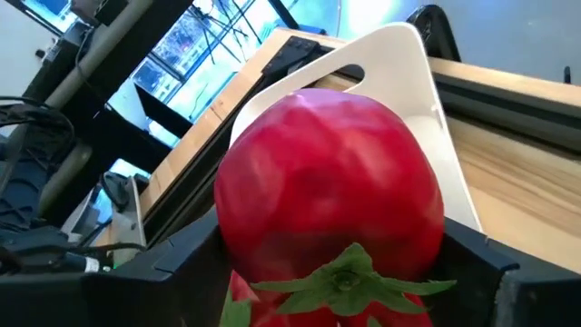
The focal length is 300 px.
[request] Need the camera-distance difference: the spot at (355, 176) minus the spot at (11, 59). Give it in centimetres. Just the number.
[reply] -197.6
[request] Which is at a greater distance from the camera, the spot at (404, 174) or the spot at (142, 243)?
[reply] spot at (142, 243)
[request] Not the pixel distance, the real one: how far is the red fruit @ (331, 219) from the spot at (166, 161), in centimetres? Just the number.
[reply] 44.2
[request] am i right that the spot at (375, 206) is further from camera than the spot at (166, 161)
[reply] No
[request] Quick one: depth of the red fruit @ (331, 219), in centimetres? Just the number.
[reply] 6.8
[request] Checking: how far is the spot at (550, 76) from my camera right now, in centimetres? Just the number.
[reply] 98.9
